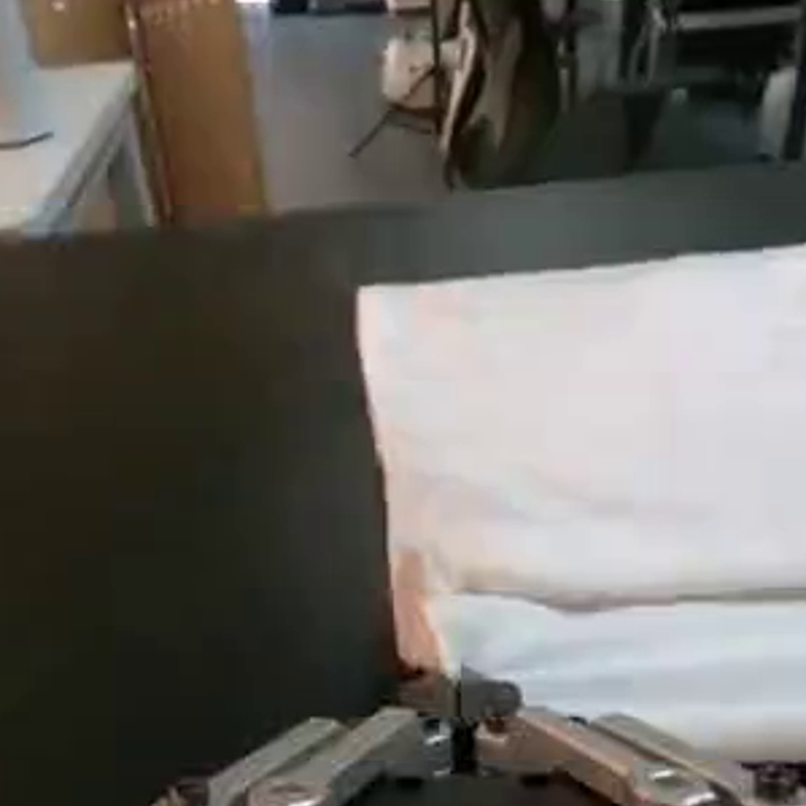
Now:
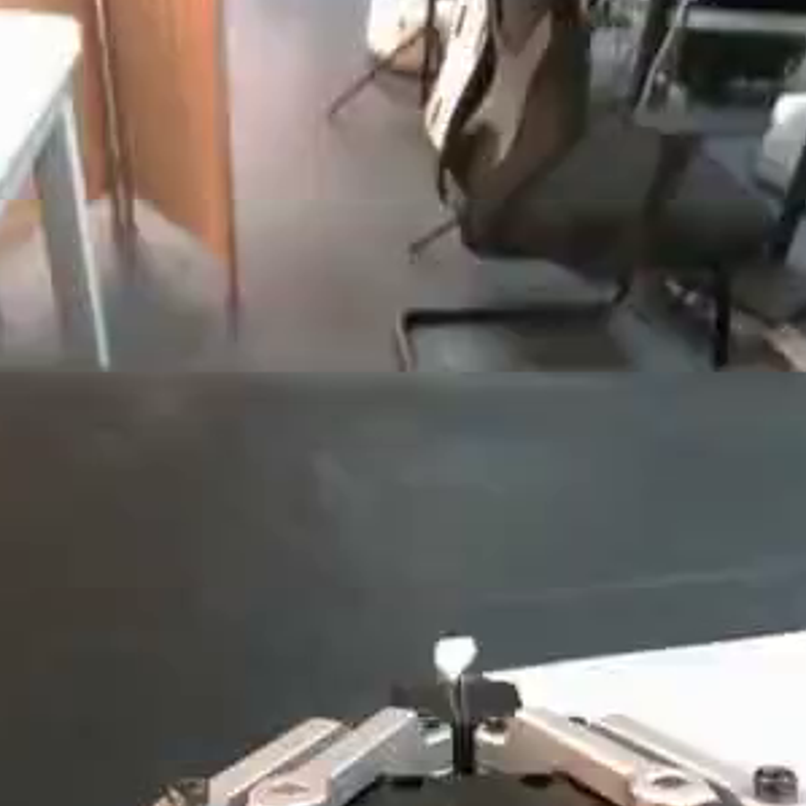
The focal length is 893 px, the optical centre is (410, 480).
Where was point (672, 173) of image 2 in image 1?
[641, 135]
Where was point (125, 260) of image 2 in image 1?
hidden
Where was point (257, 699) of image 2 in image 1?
[288, 337]
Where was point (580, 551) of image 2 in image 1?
[489, 264]
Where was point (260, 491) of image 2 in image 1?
[285, 262]
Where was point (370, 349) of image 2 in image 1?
hidden
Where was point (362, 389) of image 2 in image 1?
[349, 212]
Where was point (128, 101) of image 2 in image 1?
[173, 160]
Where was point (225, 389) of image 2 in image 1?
[259, 222]
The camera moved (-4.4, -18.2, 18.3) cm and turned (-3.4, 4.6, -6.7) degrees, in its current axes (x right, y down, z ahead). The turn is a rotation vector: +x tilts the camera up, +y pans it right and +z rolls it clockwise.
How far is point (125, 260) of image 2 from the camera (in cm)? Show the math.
In image 1: hidden, so can't triangulate
Depth by eye ≈ 212.9 cm
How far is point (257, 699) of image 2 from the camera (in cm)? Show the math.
In image 1: (288, 337)
Lens distortion: small
Without the rotation = (288, 337) rotated by (3.4, -4.6, 6.7) degrees = (233, 262)
Shift in y = 262 - 699 = -437 px
Pixels from centre = 262 - 480 = -218 px
Depth = (focal length * move down - pixels from centre * move ahead) / shift = (893 * (-18.2) - (-218) * 18.3) / (-437) = (-16252.6 - (-3989.4)) / (-437) = -12263.2 / (-437) = 28.1 cm
